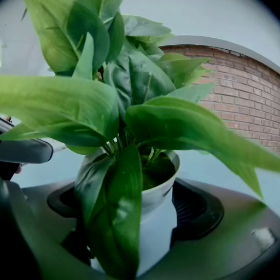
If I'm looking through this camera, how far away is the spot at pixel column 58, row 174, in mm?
167 mm

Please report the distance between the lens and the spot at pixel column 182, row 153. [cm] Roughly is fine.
29 cm

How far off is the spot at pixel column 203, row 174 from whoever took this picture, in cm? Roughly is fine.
18 cm

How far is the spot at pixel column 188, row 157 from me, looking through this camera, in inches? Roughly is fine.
10 in

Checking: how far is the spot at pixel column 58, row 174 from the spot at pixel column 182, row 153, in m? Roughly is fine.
0.42 m

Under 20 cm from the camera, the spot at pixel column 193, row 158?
No

